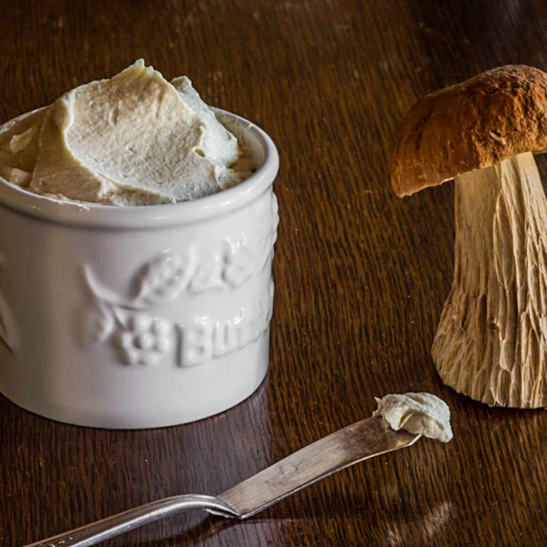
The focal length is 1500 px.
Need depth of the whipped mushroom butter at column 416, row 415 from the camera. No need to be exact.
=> Looks like 49 cm.
